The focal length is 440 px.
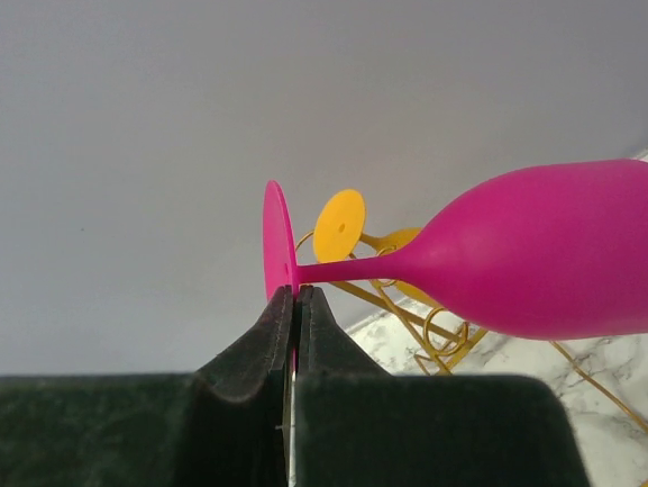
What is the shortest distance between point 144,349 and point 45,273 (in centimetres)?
26.7

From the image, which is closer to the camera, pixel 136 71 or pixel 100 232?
pixel 136 71

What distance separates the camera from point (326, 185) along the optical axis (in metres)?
0.57

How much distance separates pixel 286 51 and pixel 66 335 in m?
0.66

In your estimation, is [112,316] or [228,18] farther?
[112,316]

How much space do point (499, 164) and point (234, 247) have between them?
38.7 cm

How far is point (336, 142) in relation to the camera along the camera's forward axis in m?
0.52

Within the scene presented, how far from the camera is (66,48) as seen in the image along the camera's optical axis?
0.41 metres

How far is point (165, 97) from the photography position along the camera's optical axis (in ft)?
1.51

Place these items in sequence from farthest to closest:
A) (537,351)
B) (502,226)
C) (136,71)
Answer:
(537,351) → (136,71) → (502,226)

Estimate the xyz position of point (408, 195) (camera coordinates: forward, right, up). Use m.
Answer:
(0.601, 0.115, 0.066)

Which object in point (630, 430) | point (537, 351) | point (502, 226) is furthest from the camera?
point (537, 351)

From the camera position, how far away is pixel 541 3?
1.372 ft

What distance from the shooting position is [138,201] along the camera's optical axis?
56.8 cm

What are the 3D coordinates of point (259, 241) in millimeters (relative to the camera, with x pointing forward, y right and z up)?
(649, -94, 3)

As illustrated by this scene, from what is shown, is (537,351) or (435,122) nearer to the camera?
(435,122)

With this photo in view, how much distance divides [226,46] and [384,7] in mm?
156

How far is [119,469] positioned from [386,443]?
0.02 meters

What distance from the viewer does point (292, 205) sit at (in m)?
0.60

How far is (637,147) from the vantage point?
56.7 cm

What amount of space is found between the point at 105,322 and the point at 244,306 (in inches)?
9.79

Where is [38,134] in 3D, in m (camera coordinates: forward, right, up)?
(0.477, -0.314, 0.120)

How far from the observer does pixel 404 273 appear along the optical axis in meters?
0.16
